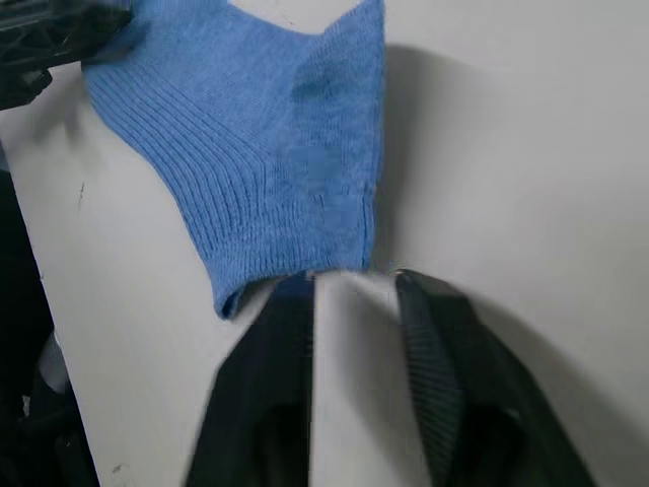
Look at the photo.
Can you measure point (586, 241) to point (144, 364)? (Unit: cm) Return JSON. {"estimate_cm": 14.6}
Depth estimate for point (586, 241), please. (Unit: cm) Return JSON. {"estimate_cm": 8.9}
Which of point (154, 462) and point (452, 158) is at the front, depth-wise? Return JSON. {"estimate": "point (452, 158)"}
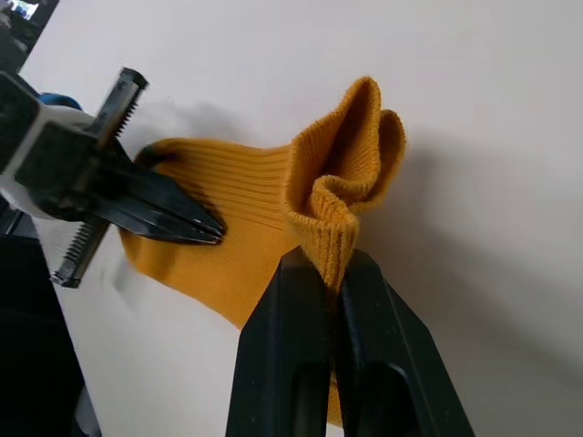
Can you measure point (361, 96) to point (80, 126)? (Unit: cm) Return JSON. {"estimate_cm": 16.4}
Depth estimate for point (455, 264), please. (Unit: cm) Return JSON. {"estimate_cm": 11.3}
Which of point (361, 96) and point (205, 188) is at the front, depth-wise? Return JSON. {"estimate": "point (361, 96)"}
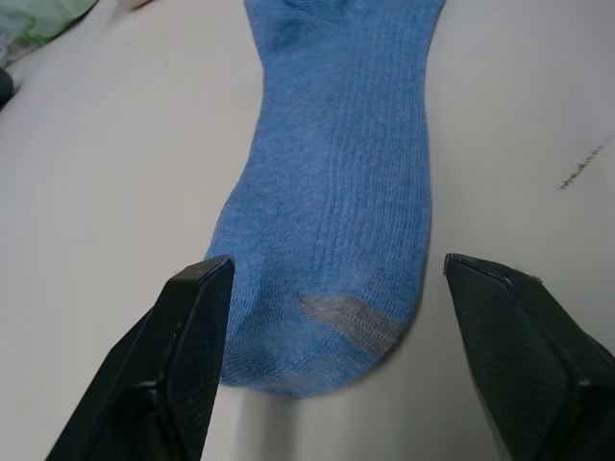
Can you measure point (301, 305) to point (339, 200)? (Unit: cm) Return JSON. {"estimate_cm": 3.3}
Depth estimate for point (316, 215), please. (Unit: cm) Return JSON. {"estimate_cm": 11.4}
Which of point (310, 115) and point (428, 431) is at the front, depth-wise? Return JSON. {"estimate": "point (428, 431)"}
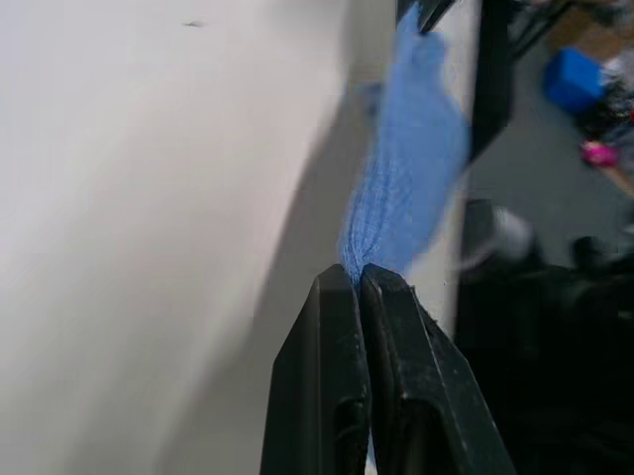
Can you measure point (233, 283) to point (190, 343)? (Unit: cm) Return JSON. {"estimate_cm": 2.5}
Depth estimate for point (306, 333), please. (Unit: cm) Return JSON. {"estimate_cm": 6.8}
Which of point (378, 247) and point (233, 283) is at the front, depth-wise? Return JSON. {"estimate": "point (378, 247)"}
